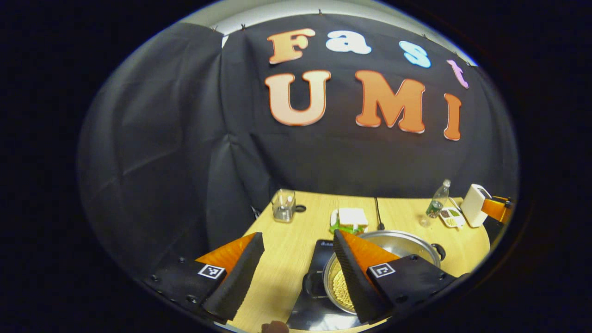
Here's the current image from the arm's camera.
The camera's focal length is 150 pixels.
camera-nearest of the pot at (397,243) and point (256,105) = The pot at (397,243)
